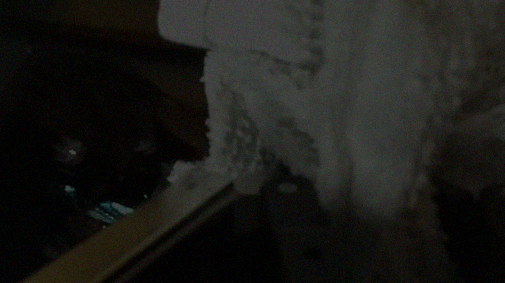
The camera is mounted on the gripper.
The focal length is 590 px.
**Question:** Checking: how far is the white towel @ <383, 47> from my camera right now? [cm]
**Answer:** 12.1

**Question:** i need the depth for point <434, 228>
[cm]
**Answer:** 12.6

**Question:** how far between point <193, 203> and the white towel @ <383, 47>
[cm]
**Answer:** 5.0

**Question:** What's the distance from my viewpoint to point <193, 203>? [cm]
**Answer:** 12.1

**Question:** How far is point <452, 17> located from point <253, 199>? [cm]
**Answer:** 5.5

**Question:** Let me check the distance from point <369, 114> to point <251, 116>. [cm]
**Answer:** 2.8

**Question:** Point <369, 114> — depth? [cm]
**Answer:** 12.4

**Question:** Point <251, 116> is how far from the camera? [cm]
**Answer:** 13.7

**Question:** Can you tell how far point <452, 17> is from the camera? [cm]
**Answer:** 12.0

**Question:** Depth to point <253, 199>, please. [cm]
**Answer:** 12.5

